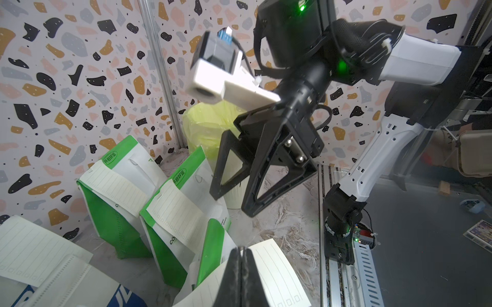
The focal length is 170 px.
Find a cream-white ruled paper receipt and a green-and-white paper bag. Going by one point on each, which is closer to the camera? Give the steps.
Cream-white ruled paper receipt: pixel (101, 178), depth ≈ 38.0 cm
Green-and-white paper bag: pixel (130, 164), depth ≈ 46.7 cm
Comparison: 38.0 < 46.7
Answer: cream-white ruled paper receipt
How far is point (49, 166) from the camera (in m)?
0.479
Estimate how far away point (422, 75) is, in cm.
27.2
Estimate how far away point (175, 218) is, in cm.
31.2
